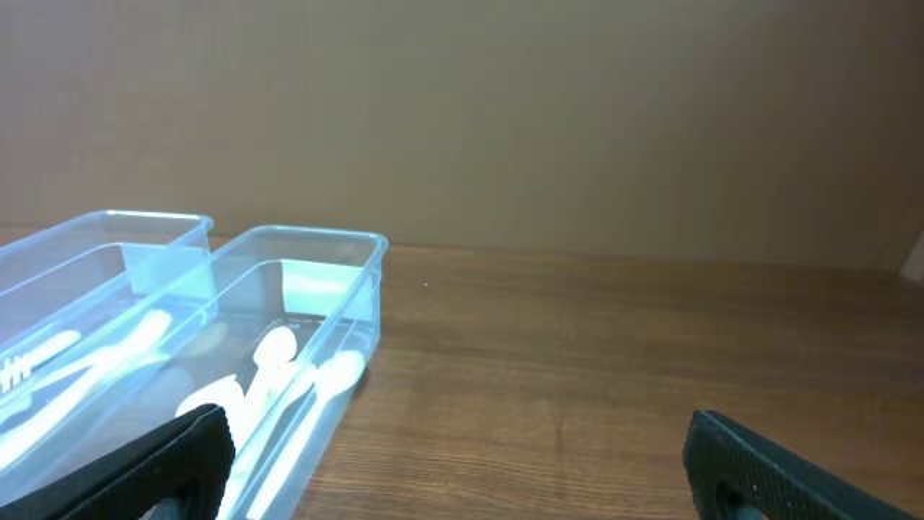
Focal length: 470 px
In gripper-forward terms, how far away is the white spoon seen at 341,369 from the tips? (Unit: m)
I'd say 0.238 m.
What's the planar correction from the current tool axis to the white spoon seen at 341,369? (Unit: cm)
In the gripper frame, pointing the fingers straight at the white spoon seen at 341,369 calls for a shift of 9.7 cm to the left and 17.0 cm down.
